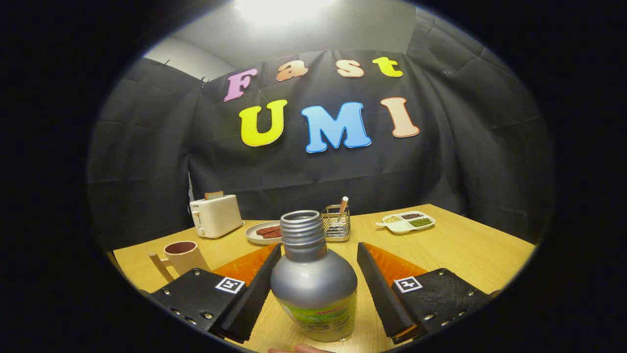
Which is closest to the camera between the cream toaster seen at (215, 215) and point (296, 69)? Pretty sure it's the cream toaster seen at (215, 215).
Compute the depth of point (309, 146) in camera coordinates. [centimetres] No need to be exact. That's 78 cm.
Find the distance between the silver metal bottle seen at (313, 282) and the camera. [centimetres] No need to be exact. Roughly 8 cm.
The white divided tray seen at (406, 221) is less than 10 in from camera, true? No.
